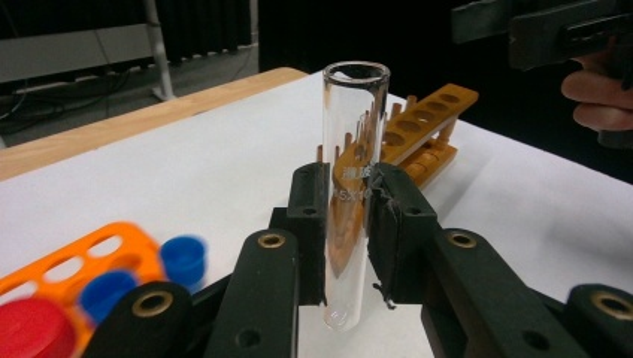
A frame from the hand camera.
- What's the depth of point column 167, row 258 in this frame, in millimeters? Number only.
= 113
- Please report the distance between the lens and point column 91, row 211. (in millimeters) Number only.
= 278
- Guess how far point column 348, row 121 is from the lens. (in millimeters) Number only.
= 72
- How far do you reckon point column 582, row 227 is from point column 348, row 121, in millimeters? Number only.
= 363
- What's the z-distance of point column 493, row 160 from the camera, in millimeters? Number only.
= 406
